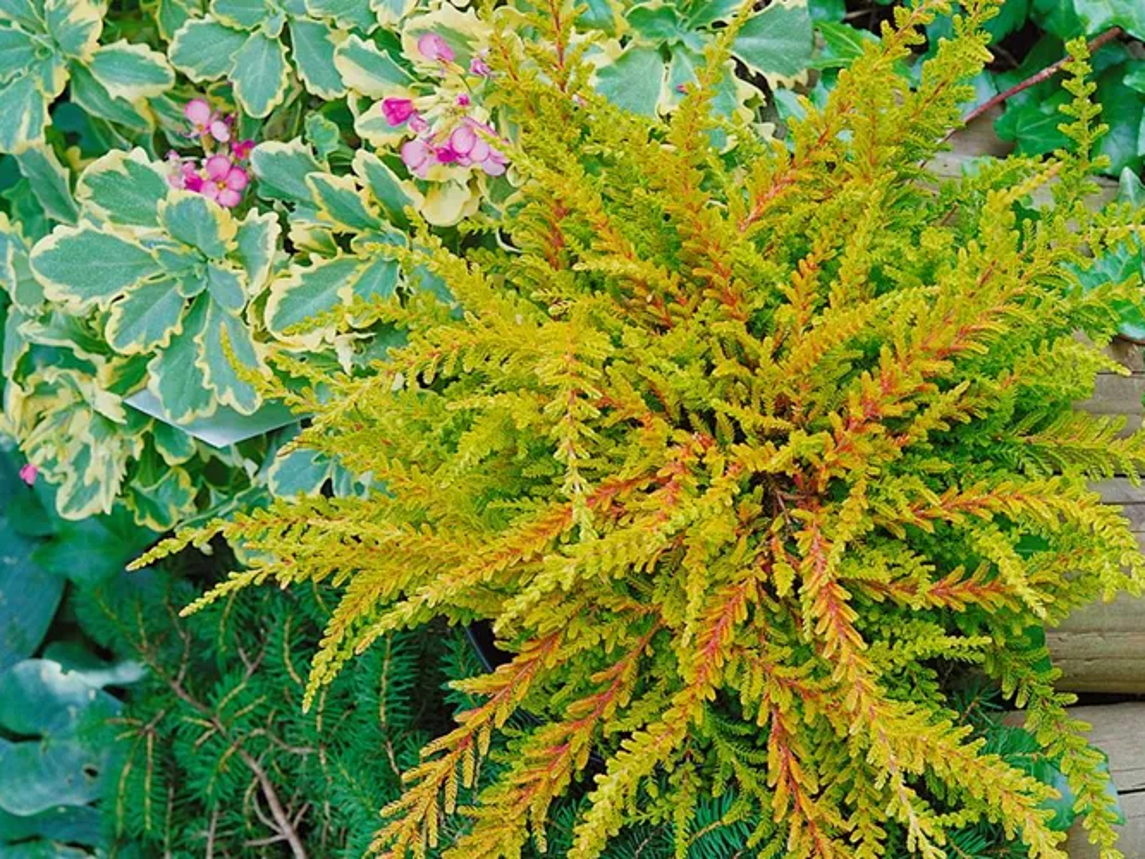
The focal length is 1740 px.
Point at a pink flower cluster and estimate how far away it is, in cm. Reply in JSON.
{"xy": [444, 143], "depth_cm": 71.3}
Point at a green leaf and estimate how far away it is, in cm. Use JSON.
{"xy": [90, 265], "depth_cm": 75.4}
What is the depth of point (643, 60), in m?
0.739
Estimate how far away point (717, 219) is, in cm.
64.2
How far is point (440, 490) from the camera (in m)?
0.646
